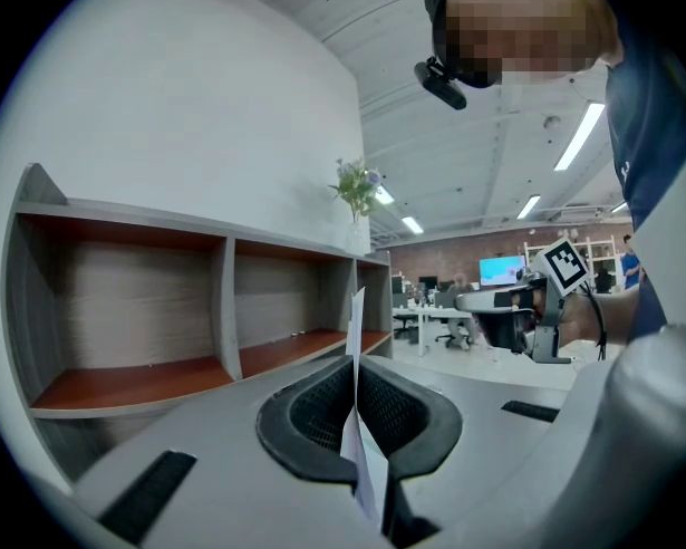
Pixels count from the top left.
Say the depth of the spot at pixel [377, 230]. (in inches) 174.2 inches
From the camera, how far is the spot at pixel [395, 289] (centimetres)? 281.6 centimetres
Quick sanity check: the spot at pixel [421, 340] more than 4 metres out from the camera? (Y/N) N
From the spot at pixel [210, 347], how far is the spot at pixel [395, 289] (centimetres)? 280.4 centimetres
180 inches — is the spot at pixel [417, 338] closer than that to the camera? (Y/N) Y
